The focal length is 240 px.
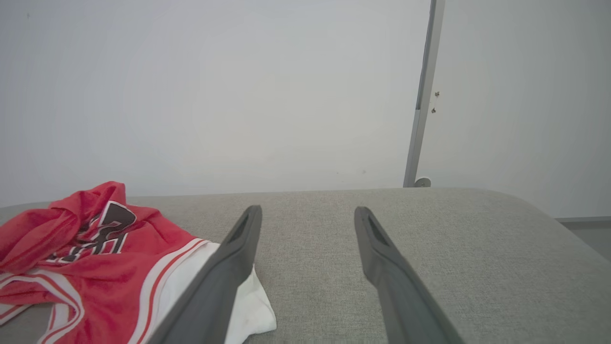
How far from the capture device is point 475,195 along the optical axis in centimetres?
37.5

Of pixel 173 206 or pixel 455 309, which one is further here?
pixel 173 206

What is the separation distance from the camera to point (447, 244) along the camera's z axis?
10.70 inches

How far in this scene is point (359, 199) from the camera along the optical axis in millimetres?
368

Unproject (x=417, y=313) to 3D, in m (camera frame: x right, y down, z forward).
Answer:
(0.029, 0.036, 0.060)

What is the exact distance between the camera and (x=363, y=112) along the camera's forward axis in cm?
50.3

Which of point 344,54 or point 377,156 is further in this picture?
point 377,156

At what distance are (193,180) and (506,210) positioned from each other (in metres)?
0.61

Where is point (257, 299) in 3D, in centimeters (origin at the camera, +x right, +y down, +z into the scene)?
(-4.2, 11.2, 20.8)

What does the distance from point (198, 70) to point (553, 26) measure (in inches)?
29.28

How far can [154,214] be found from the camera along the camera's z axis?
0.973 feet

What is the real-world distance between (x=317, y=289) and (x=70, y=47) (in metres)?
0.63

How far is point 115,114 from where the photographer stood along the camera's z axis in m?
0.50

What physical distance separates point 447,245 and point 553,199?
67.6 centimetres

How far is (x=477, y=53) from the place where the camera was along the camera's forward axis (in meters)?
0.49

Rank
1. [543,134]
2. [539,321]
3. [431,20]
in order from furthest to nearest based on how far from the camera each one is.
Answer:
[543,134] > [431,20] > [539,321]

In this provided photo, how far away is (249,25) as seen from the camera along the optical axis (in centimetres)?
43.3

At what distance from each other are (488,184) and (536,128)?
0.572 feet

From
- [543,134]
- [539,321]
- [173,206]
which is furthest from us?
[543,134]

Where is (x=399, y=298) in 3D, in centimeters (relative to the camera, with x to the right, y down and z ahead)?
(2.6, 3.5, 6.5)

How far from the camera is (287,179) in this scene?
1.876 feet

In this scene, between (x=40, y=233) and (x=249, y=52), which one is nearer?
(x=40, y=233)

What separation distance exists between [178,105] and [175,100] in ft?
0.04
